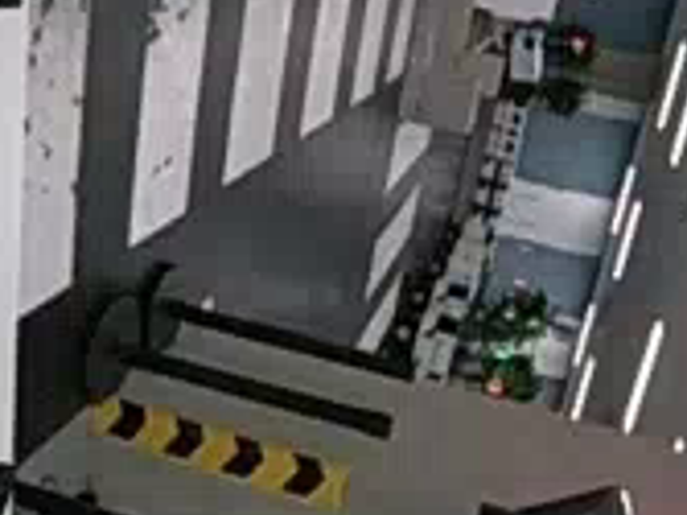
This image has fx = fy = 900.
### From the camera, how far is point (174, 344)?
Maybe 3.24 m.

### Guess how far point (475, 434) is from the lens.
About 2.98 m from the camera.

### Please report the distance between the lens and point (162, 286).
2.98 m from the camera.

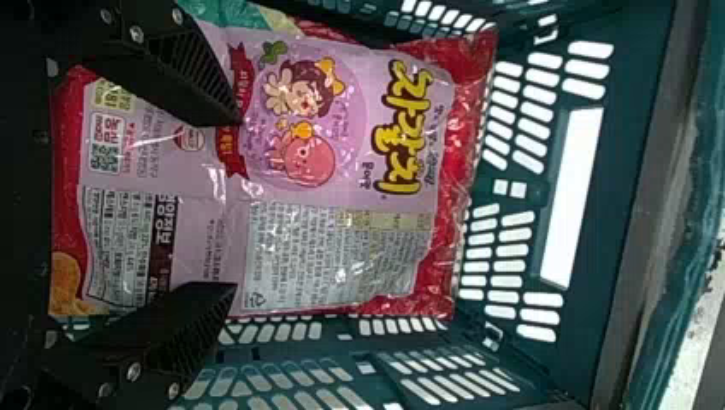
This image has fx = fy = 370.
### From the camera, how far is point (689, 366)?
Maybe 1.89 m.

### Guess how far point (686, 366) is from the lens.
About 1.87 m from the camera.

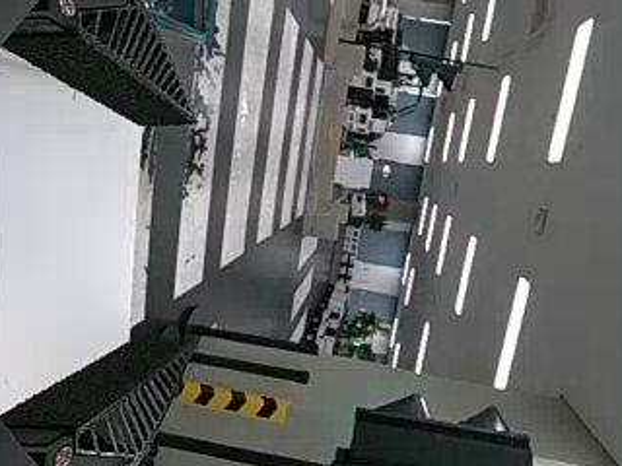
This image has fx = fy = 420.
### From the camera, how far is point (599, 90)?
Maybe 3.16 m.

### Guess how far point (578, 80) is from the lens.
About 3.53 m from the camera.

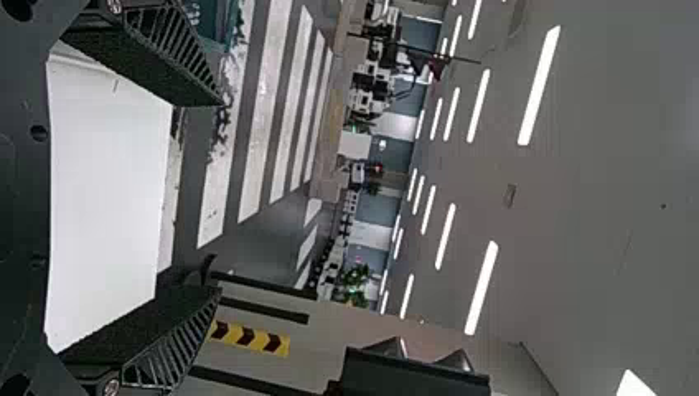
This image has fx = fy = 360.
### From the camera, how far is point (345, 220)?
Maybe 14.87 m.

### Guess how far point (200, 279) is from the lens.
About 2.63 m from the camera.

